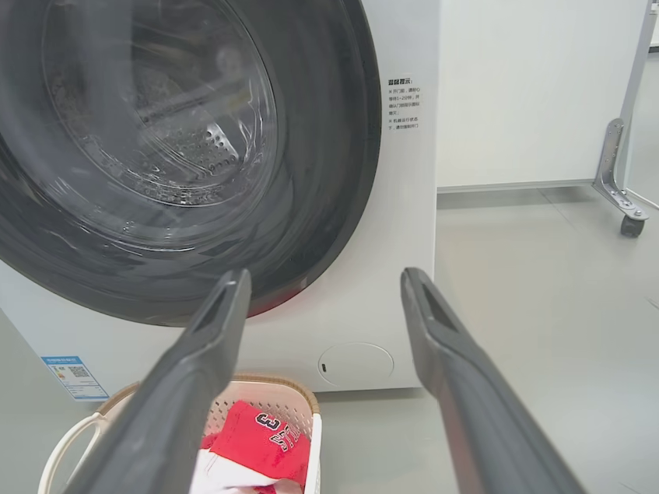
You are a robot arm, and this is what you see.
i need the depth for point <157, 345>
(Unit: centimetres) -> Point <157, 345> sits about 53 cm away.
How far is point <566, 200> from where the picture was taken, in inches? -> About 43 in.
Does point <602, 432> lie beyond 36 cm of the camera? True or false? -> true
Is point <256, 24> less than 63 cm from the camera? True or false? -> true
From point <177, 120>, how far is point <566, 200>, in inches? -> 43 in
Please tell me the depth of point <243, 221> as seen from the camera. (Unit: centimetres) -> The depth is 44 cm.
